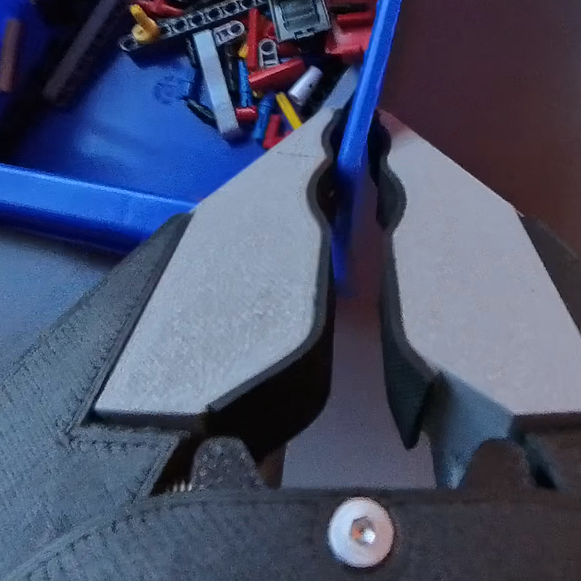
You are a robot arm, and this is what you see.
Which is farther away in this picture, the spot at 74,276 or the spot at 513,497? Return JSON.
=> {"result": "spot at 74,276"}
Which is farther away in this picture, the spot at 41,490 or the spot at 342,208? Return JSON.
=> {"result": "spot at 342,208"}
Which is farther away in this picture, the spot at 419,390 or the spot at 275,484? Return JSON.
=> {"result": "spot at 275,484"}
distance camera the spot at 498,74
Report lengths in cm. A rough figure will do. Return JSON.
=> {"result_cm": 20}
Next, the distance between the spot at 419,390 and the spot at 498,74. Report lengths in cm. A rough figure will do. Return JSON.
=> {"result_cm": 18}
